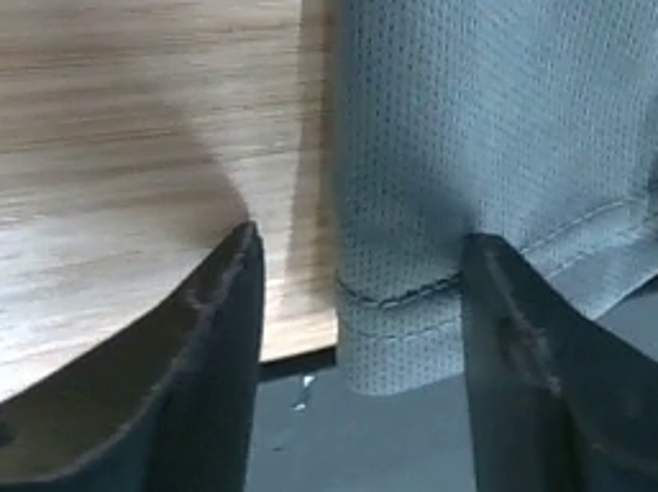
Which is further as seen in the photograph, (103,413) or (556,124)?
(556,124)

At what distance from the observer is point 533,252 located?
161mm

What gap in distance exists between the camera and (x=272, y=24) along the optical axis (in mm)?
127

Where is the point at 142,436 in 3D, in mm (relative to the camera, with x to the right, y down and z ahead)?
(-14, 14, 79)

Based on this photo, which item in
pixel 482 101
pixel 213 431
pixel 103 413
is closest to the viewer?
pixel 103 413

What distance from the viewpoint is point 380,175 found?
0.14 meters

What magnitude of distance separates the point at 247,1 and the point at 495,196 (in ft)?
0.16

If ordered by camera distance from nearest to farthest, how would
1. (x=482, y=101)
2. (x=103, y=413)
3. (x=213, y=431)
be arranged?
(x=103, y=413) → (x=213, y=431) → (x=482, y=101)

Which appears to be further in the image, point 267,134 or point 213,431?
point 267,134

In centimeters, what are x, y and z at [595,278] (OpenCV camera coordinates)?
(4.6, 0.5, 17.2)

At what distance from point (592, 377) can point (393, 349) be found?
6.8cm

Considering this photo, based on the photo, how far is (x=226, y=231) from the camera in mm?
148

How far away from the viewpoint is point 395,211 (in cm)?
14.3

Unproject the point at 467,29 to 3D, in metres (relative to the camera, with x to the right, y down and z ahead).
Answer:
(0.018, -0.028, 0.128)

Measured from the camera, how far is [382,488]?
20.9 cm

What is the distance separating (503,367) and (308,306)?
0.208 feet

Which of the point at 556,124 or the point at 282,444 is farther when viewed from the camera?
the point at 282,444

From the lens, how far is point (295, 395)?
0.18m

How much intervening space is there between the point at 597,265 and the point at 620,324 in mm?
44

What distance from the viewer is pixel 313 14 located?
129 millimetres

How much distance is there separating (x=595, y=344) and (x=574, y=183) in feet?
0.20

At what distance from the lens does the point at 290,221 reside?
0.15m
